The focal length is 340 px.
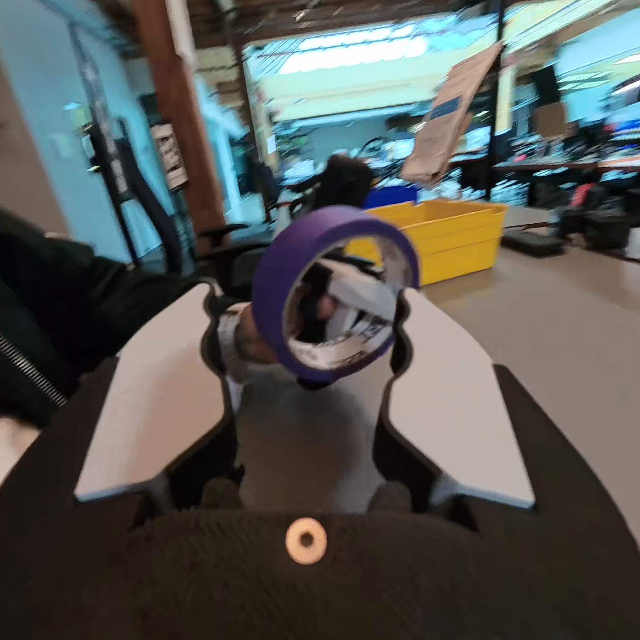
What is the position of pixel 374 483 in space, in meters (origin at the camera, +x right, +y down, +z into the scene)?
(0.035, 0.109, 0.234)

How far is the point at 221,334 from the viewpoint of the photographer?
0.302m

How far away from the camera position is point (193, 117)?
1620 mm

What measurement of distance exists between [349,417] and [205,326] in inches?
8.58

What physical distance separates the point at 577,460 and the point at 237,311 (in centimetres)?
28.0

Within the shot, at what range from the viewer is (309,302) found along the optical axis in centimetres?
24.8

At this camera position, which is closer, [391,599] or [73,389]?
[391,599]

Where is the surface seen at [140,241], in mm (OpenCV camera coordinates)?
(-2640, -1152, 4809)

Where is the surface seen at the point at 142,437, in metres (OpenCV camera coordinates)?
(-0.036, 0.024, 0.069)

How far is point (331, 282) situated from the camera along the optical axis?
0.223 meters

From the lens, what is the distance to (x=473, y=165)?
4131mm

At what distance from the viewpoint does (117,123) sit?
15.237ft

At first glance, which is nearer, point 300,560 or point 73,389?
point 300,560

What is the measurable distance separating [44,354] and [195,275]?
1248 millimetres

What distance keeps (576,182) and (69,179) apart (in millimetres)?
4657

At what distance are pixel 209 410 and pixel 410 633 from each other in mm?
51

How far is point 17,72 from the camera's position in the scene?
9.811 ft

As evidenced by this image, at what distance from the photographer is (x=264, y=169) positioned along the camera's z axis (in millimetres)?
2423

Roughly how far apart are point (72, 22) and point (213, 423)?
613.4cm

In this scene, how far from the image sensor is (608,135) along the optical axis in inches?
72.28
